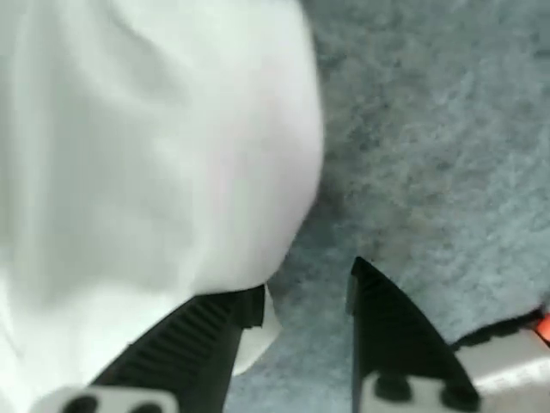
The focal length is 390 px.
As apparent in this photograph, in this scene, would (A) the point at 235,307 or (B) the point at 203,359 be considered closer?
(B) the point at 203,359

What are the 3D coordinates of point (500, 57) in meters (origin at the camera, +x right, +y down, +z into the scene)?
(0.053, -0.035, 0.091)

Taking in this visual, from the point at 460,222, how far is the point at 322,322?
2.25 inches

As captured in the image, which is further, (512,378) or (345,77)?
(512,378)

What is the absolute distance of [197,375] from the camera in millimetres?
103

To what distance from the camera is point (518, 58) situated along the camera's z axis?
0.093 meters

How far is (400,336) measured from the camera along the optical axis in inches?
4.40

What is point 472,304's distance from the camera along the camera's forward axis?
0.499ft

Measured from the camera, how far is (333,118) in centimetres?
9.2

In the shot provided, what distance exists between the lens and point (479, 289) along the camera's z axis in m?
0.148

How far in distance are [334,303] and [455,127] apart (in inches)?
2.68

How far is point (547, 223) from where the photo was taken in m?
0.132

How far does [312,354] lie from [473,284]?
66 millimetres

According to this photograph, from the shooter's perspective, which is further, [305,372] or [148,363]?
[305,372]

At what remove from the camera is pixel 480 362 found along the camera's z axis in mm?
170

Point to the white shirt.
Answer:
(145, 145)

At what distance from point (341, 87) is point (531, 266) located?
4.38 inches

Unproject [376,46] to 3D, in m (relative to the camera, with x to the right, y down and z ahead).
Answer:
(0.022, -0.035, 0.084)
